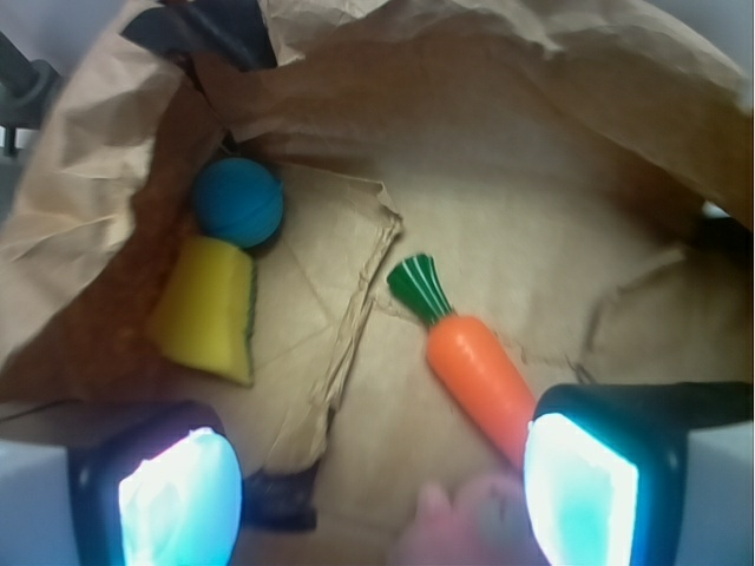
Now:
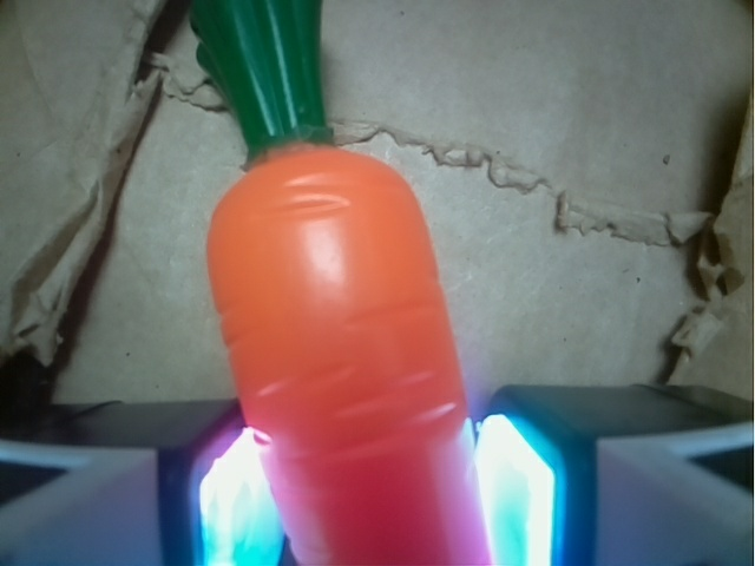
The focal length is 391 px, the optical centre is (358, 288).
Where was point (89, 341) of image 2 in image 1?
[347, 401]
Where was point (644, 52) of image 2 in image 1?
[564, 283]
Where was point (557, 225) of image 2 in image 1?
[524, 361]
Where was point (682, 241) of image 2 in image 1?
[574, 368]
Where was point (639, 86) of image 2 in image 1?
[560, 300]
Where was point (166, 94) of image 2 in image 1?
[373, 309]
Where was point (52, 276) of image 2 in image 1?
[336, 377]
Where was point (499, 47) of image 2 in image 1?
[499, 287]
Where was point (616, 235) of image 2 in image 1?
[548, 364]
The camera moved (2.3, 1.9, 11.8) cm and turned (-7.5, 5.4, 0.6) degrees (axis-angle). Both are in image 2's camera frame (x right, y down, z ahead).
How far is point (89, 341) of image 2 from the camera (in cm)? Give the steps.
Match in image 1: (347, 401)
Lens distortion: too large to triangulate
Depth by eye ≈ 6.2 cm
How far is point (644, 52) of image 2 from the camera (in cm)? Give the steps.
Match in image 1: (564, 283)
Lens distortion: too large to triangulate
Depth by eye ≈ 7.0 cm
